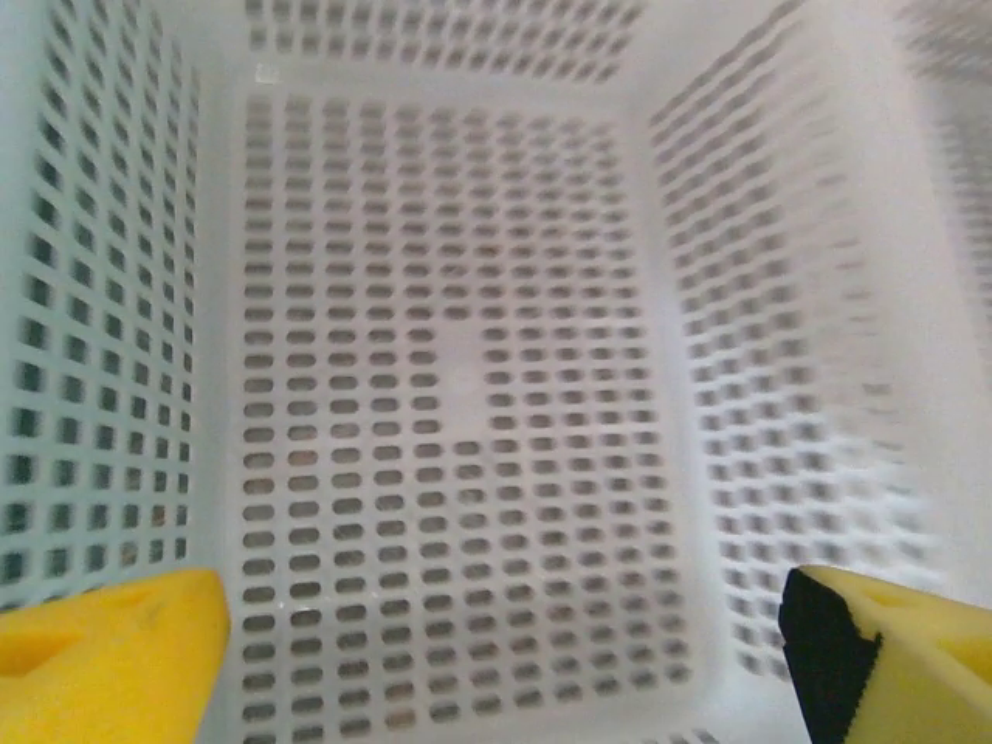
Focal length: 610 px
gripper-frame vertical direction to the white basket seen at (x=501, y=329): down
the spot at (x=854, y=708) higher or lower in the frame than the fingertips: lower
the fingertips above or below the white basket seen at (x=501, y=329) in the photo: below
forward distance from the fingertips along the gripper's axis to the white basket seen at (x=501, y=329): 17.3 centimeters
